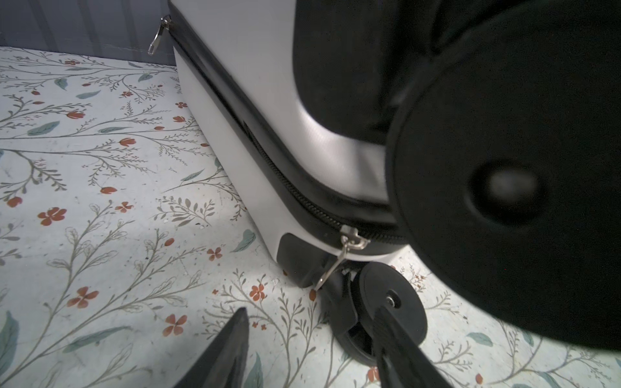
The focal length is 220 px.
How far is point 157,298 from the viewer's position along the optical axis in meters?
0.157

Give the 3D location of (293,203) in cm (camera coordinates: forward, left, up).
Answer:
(12.0, 1.0, -0.5)

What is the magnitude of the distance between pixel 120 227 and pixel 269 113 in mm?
166

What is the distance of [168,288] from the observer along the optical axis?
163mm

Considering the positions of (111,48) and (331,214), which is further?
(111,48)

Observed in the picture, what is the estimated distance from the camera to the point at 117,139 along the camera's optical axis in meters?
0.250

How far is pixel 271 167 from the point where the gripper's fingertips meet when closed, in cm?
7.8

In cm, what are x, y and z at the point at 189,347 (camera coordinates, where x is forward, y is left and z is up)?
(14.3, 8.0, -9.4)

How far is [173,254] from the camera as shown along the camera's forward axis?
0.181 m

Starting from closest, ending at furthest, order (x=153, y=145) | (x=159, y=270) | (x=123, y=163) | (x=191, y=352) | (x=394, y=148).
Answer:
1. (x=394, y=148)
2. (x=191, y=352)
3. (x=159, y=270)
4. (x=123, y=163)
5. (x=153, y=145)

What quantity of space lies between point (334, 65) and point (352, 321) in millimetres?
138

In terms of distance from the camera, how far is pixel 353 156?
0.292 ft

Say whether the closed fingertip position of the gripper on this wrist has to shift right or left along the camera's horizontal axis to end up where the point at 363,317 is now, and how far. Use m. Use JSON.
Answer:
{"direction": "right", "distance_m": 0.035}

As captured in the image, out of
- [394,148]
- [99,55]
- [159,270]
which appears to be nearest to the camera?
[394,148]

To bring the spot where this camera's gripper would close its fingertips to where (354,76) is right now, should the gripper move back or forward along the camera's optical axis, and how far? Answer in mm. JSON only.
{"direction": "back", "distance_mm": 21}

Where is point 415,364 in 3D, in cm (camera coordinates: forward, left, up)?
(6.3, -3.0, -4.6)

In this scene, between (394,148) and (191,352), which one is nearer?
(394,148)

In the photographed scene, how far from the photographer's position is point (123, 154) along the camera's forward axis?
238 mm

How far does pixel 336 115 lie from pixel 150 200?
0.682 ft

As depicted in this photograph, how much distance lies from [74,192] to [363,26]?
0.264 m

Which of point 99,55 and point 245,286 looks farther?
point 99,55

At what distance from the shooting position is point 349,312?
0.475 feet

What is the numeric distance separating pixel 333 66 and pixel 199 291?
17.2cm

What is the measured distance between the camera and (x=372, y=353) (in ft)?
0.508

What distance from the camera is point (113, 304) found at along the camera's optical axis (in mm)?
148

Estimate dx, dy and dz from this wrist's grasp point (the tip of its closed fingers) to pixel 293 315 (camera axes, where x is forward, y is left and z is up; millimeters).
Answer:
(79, 13, -39)

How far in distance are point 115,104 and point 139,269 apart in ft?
0.801
